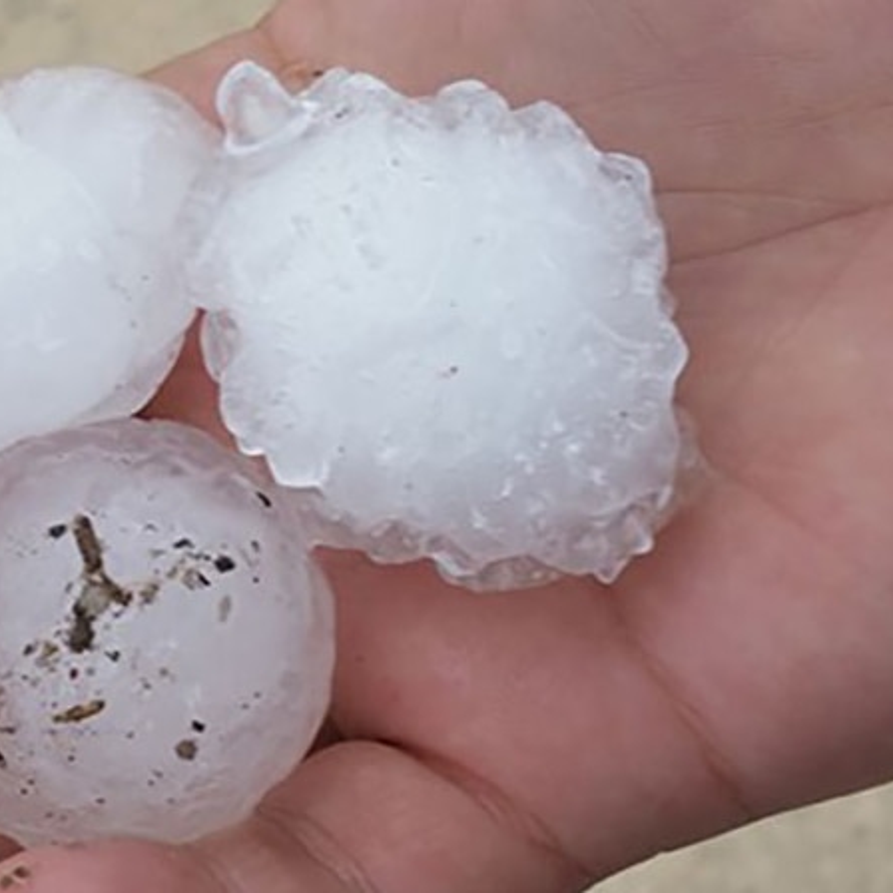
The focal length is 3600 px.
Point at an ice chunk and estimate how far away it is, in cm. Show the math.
Location: (441, 323)
Endpoints: (226, 80), (644, 551)
Size in pixels = √((644 - 226)² + (551 - 80)²) = 630 px
Actual size ≈ 4.9 cm
Depth = focal length × actual size / size in pixels = 3600 × 4.9 / 630 = 28.0 cm
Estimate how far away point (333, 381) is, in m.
0.279
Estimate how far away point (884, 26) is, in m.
0.301
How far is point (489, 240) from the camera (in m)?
0.279
